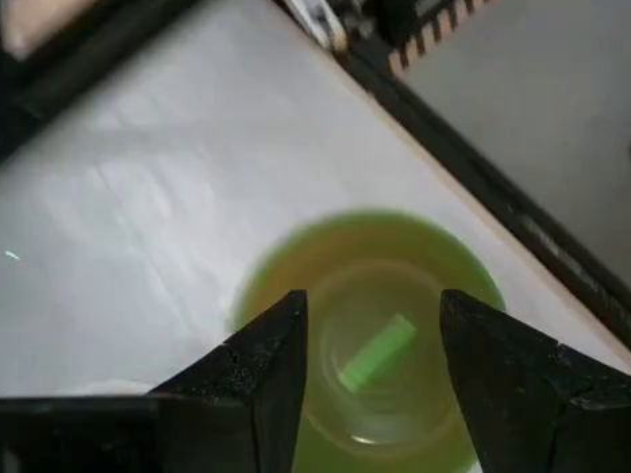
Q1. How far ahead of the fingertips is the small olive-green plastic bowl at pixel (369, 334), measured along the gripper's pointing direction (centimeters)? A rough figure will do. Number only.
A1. 10

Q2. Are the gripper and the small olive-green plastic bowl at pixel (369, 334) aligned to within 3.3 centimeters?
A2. no

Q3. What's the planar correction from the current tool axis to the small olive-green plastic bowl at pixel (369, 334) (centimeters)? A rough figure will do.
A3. 1 right / 7 down

